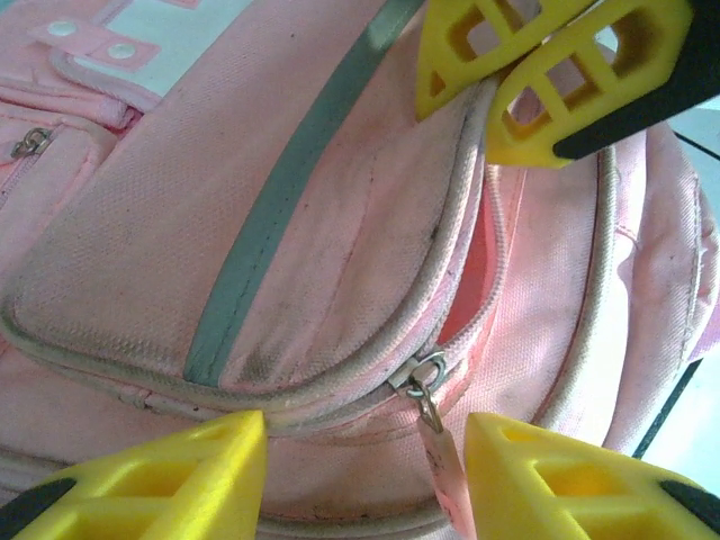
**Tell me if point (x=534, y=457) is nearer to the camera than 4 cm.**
Nope.

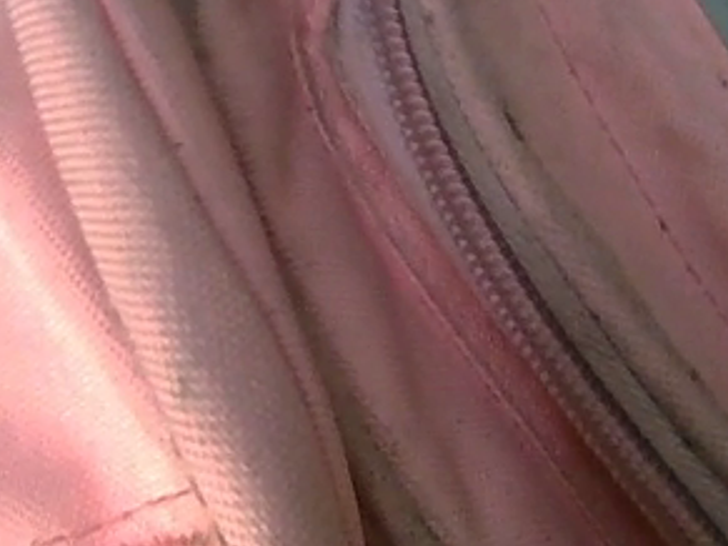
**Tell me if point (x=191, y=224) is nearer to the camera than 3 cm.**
Nope.

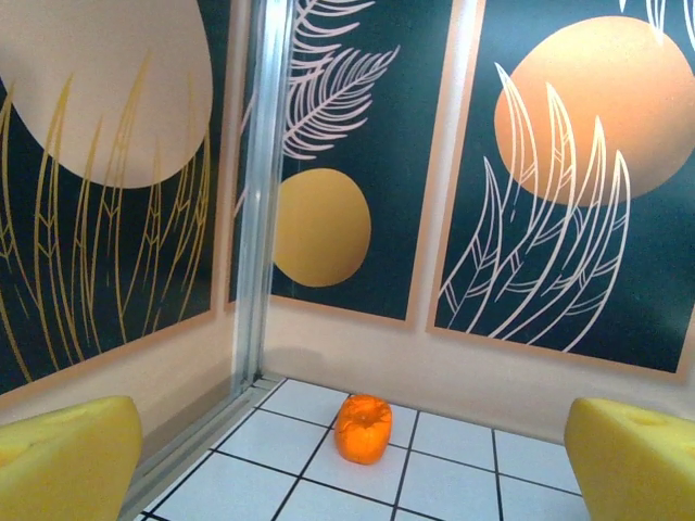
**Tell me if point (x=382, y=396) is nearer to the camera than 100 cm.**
Yep.

